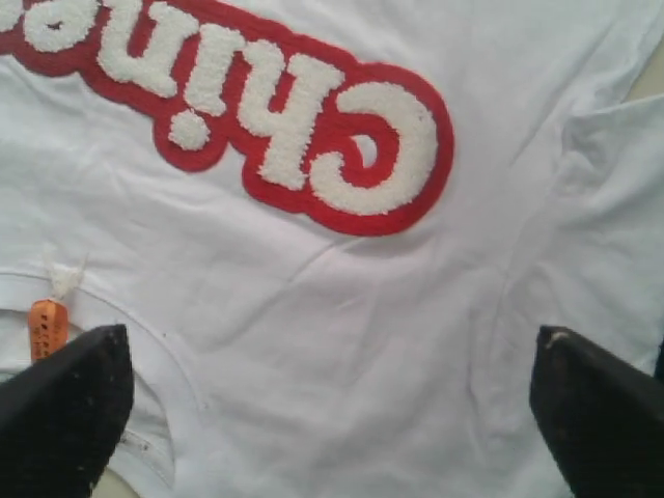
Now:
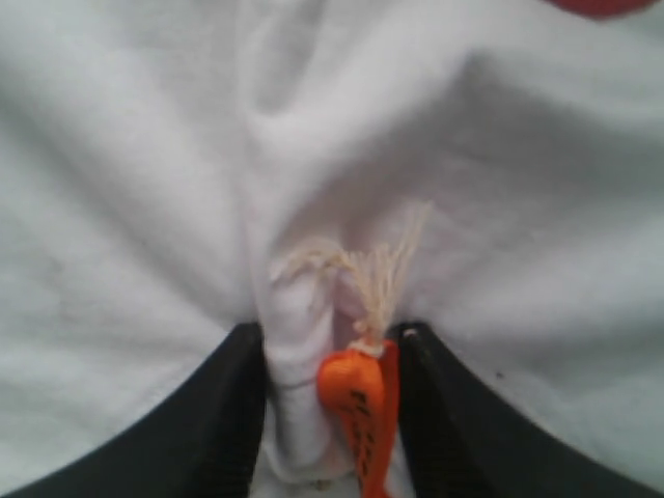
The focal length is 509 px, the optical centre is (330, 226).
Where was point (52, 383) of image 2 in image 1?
out of view
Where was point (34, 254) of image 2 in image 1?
out of view
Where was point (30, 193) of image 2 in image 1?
out of view
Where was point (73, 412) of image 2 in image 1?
out of view
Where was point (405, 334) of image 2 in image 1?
on the gripper
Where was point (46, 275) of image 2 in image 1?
out of view
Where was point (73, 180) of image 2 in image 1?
out of view
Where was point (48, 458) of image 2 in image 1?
out of view
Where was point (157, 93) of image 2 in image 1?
out of view
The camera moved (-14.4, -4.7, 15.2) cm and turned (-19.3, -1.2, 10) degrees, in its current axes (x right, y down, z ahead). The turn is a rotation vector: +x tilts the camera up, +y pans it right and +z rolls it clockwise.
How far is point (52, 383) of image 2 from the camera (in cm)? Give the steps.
Same point in image 1: out of view, so can't triangulate
Depth ≈ 12.9 cm
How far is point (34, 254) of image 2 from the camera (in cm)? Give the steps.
Same point in image 1: out of view, so can't triangulate
Depth ≈ 11.7 cm
